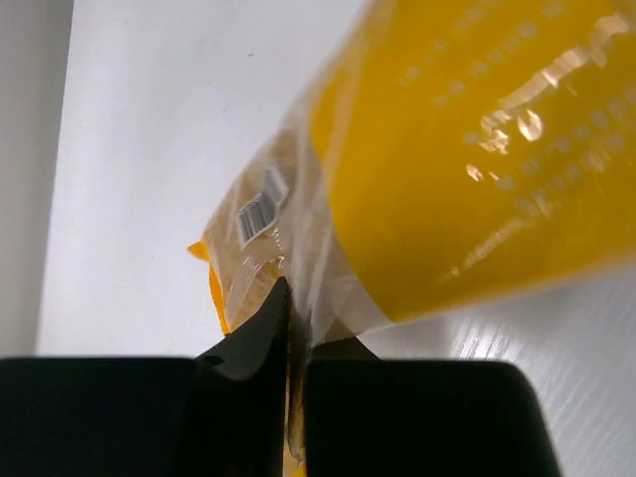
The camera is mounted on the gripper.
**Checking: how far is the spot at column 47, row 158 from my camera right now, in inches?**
Roughly 17.3 inches.

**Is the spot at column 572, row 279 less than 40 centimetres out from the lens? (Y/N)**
Y

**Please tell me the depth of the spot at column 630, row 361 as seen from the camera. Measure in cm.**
Maybe 16.4 centimetres.

